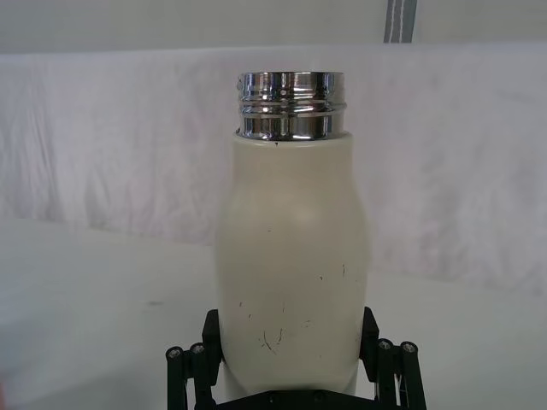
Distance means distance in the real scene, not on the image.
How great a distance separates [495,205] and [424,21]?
0.378 m

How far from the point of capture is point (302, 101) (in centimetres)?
11.3

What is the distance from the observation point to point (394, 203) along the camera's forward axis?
0.512 metres

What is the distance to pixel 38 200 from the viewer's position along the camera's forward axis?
720 mm

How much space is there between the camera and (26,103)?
25.78 inches

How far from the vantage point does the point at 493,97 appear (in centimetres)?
43.6

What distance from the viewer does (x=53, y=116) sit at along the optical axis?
646 millimetres

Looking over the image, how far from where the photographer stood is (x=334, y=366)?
141mm

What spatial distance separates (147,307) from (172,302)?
0.028 meters

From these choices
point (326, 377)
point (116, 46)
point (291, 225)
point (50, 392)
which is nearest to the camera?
point (291, 225)

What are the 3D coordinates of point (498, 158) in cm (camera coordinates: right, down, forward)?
(30.4, -7.1, 45.6)

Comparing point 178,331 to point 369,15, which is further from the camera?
point 369,15

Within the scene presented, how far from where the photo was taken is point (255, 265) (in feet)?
0.403

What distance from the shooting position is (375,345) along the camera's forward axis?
0.151 m

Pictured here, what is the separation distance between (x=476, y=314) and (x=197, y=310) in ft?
1.065

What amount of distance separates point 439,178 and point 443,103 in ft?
0.339

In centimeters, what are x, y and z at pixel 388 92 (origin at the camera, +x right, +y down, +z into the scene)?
(15.7, -16.5, 46.8)

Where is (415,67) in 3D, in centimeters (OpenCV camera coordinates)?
(18.8, -19.3, 45.0)

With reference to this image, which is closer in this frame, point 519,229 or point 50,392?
point 50,392

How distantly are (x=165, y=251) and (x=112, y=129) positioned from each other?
261mm

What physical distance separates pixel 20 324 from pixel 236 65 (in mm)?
438

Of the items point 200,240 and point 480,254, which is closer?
point 480,254

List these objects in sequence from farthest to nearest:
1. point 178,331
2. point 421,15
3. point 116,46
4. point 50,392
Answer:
point 116,46
point 421,15
point 178,331
point 50,392
